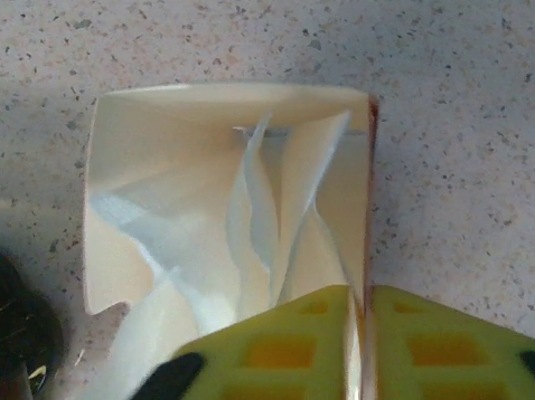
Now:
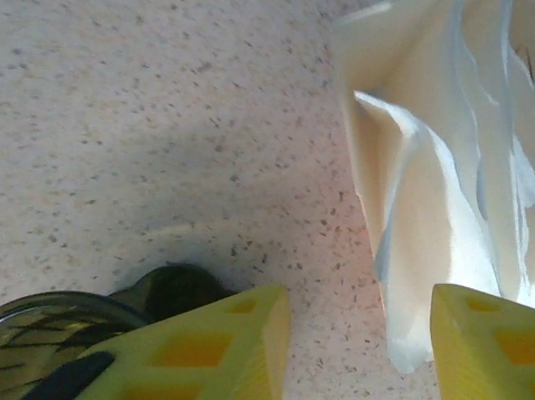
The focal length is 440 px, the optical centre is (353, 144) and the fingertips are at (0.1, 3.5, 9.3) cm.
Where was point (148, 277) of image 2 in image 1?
out of view
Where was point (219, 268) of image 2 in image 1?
[31, 262]
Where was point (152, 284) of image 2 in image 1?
out of view
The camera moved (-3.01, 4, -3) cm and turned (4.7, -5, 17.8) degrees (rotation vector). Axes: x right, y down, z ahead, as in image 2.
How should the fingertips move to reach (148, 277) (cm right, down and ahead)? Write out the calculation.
Same point in image 1: out of view, so can't triangulate
Depth by eye ≈ 21.5 cm
Right of the camera = (x − centre x) × depth / focal length = (148 − 353) × 21.5 / 440 = -10.0 cm
Down from the camera = (y − centre y) × depth / focal length = (277 − 144) × 21.5 / 440 = 6.5 cm
Offset = (right, down, depth) − fingertips = (-10.0, 6.5, 21.5) − (0.1, 3.5, 9.3) = (-10.1, 3.0, 12.2) cm
Between the fingers? no
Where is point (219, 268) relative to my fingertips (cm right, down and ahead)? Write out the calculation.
Same point in image 1: (31, 262)
Lens distortion: small
Corrected for the turn = (31, 262) rotated by (-4.7, 5, -17.8) degrees = (131, 380)
Disparity in y = 380 − 268 = 112 px
Pixels from centre = 380 − 144 = 236 px
Depth = (focal length × move down − pixels from centre × move ahead) / disparity = (440 × 4 − 236 × (-3)) / 112 = (1760 − (-708)) / 112 = 2468 / 112 = 22.0 cm
Right of the camera = (x − centre x) × depth / focal length = (219 − 353) × 22.0 / 440 = -6.7 cm
Down from the camera = (y − centre y) × depth / focal length = (268 − 144) × 22.0 / 440 = 6.2 cm
Offset = (right, down, depth) − fingertips = (-6.7, 6.2, 22.0) − (0.1, 3.5, 9.3) = (-6.8, 2.7, 12.7) cm
Between the fingers? no
